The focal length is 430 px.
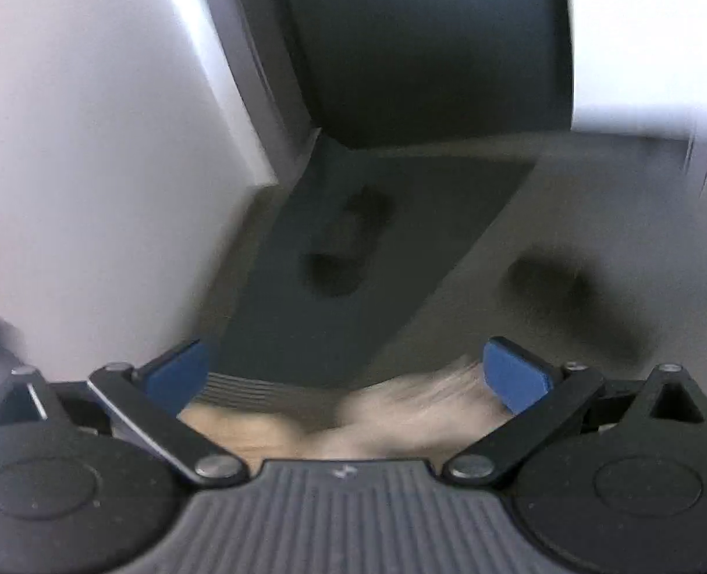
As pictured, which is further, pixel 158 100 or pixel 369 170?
pixel 369 170

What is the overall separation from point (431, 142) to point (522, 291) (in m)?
0.468

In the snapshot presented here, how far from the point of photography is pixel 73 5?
0.457m

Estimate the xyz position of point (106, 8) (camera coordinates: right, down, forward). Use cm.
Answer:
(-41.8, -45.6, 52.5)

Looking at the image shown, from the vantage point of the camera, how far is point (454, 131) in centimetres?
92.9

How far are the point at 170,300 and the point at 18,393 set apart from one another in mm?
702

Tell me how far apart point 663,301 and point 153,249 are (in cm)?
85.3

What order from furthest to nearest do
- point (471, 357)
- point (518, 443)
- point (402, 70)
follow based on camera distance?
point (402, 70)
point (471, 357)
point (518, 443)

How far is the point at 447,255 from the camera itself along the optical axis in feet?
2.485

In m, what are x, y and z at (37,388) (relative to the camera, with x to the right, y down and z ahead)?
(-0.065, 0.023, 0.071)

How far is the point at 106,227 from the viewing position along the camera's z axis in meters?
0.585

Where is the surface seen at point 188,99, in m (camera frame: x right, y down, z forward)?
(-0.331, -0.368, 0.760)

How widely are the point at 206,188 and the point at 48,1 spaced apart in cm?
49.4

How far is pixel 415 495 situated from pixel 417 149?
1.009 meters

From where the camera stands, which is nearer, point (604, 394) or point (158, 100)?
point (604, 394)

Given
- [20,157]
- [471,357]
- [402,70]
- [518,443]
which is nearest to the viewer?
[518,443]

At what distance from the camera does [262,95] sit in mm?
806

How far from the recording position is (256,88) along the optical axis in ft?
2.609

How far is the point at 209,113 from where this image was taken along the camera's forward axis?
0.829 metres

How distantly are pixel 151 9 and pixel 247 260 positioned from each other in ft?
1.813

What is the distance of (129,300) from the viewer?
63.0cm

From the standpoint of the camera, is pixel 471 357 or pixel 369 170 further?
pixel 369 170

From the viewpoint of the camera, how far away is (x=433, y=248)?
2.552ft
